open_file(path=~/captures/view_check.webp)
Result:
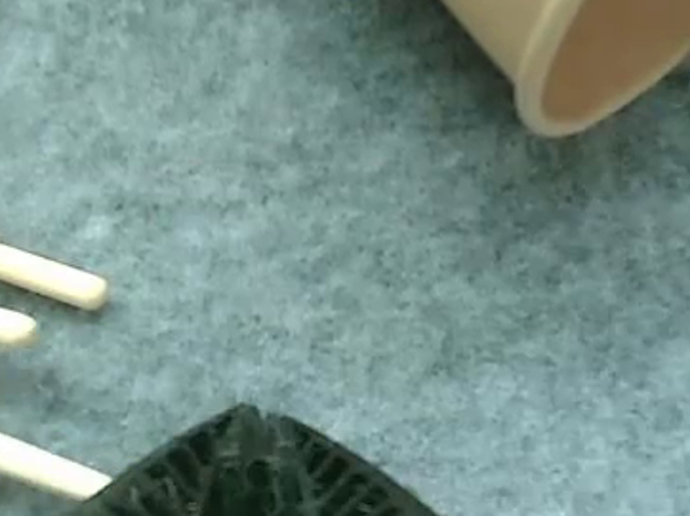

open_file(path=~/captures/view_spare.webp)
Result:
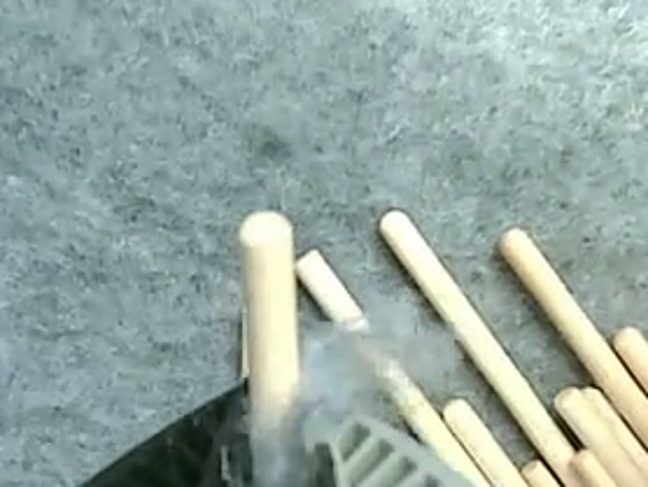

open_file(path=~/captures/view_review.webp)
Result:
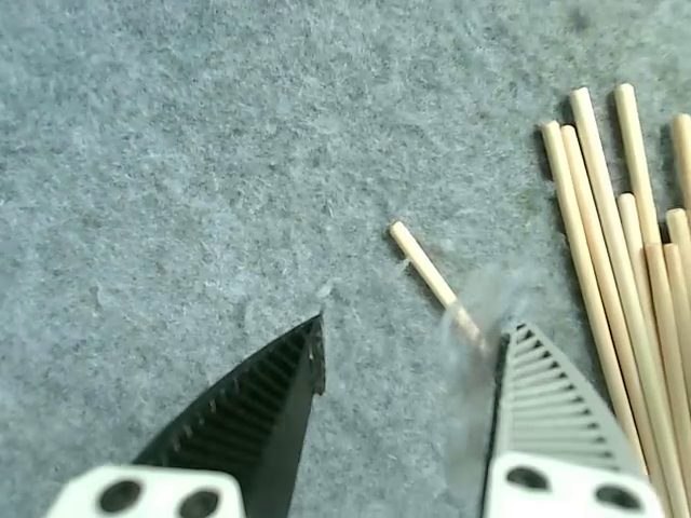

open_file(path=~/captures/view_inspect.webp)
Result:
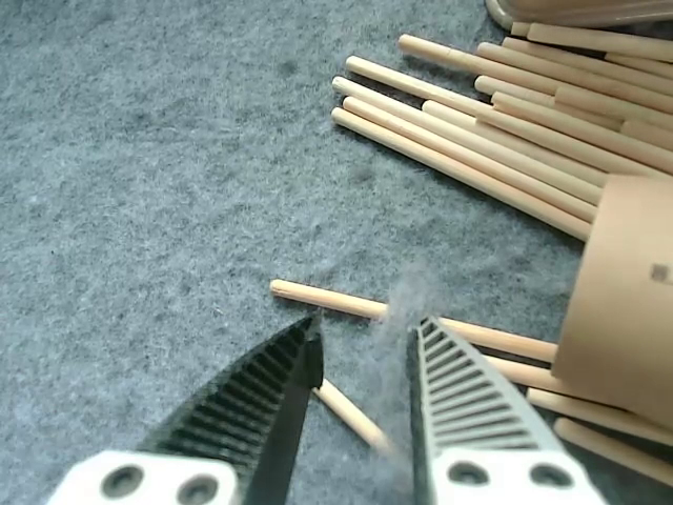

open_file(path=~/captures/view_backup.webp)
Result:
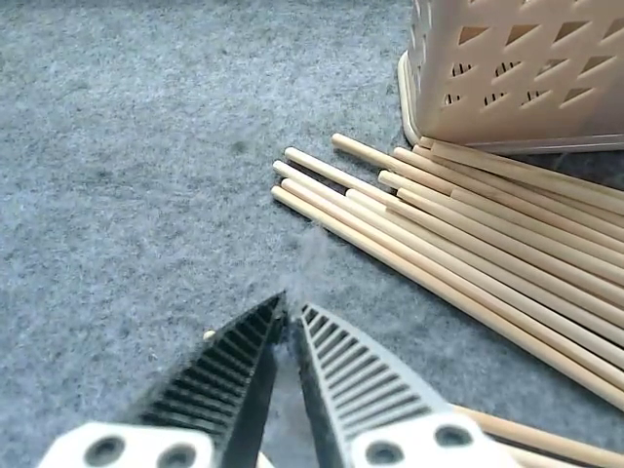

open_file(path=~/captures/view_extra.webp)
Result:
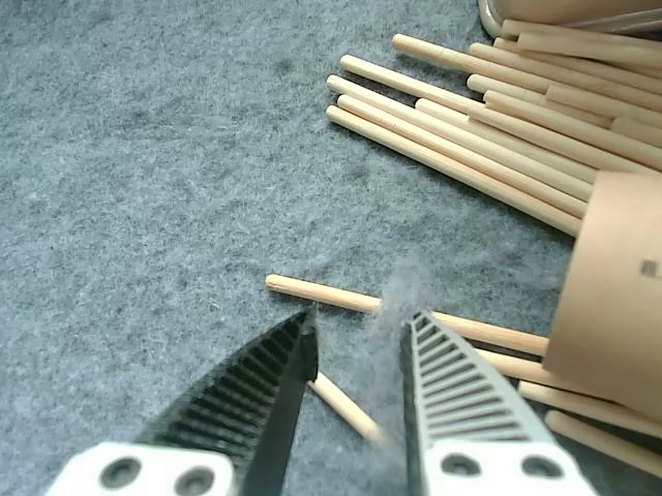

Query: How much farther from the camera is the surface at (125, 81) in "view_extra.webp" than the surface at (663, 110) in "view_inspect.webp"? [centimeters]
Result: 6.4 cm
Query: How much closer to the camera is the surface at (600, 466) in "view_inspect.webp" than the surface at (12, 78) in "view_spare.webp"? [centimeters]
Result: 5.8 cm
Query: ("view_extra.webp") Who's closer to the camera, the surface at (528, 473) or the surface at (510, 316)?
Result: the surface at (528, 473)
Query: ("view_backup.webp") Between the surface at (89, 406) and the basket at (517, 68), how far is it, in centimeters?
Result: 20.3 cm
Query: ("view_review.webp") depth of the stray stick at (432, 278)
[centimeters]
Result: 17.5 cm
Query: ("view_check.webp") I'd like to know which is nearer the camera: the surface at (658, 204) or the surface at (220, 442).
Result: the surface at (220, 442)
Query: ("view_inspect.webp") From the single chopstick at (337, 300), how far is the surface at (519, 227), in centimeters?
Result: 6.6 cm
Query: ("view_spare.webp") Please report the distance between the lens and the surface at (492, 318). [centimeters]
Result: 20.2 cm
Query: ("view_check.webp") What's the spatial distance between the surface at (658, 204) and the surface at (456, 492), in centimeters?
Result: 5.6 cm
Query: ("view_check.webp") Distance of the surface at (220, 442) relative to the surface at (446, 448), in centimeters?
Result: 4.0 cm
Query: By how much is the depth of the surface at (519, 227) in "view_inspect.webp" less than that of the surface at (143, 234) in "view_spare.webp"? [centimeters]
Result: 3.8 cm
